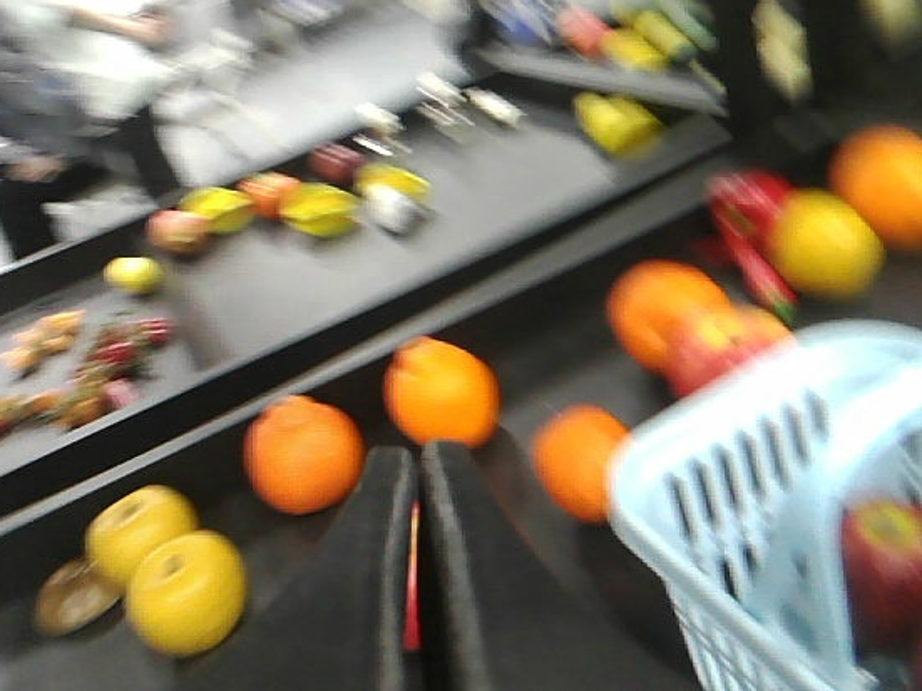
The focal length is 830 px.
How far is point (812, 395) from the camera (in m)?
0.48
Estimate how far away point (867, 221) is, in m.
0.80
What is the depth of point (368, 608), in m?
0.08
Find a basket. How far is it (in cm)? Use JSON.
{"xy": [730, 487], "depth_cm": 47.4}
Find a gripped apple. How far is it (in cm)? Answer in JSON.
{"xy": [901, 559], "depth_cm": 42.8}
